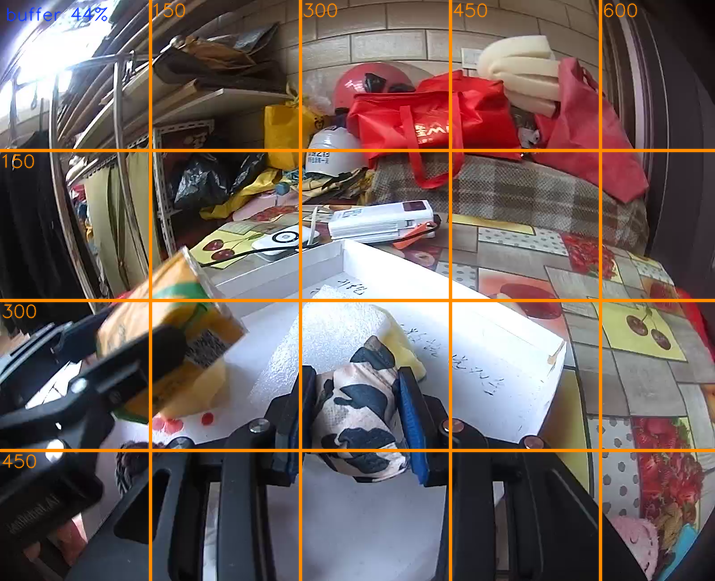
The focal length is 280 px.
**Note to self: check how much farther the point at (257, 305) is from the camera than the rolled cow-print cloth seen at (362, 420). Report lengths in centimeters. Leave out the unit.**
17.0

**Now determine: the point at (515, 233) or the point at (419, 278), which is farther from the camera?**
point at (515, 233)

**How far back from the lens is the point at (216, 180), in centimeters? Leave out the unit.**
75.5

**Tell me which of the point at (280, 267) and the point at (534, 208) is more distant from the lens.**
point at (534, 208)

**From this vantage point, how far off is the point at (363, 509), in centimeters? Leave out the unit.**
11.3

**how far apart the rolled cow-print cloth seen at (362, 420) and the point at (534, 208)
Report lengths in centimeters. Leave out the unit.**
62.6

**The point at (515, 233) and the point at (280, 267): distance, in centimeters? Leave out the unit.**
37.6

